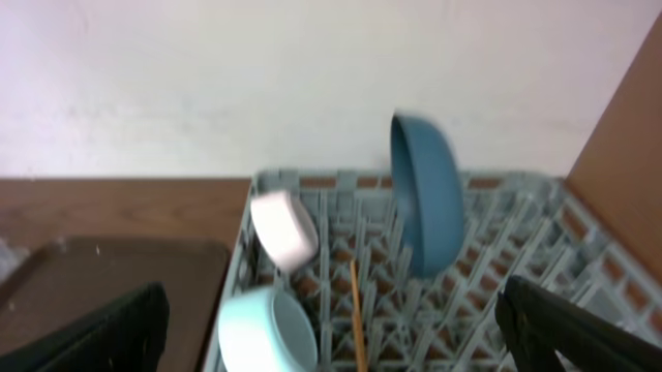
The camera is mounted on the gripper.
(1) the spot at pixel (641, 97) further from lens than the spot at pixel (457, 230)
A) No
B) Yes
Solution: B) Yes
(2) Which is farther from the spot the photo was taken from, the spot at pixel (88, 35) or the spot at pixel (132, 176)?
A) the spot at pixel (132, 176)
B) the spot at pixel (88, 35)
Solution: A) the spot at pixel (132, 176)
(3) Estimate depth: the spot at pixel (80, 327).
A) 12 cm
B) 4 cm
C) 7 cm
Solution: C) 7 cm
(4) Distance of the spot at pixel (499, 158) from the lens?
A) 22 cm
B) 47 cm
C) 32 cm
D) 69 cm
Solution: D) 69 cm
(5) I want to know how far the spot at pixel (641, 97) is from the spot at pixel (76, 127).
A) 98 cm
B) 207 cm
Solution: A) 98 cm
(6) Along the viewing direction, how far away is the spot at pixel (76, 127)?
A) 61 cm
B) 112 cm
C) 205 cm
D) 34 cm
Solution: A) 61 cm
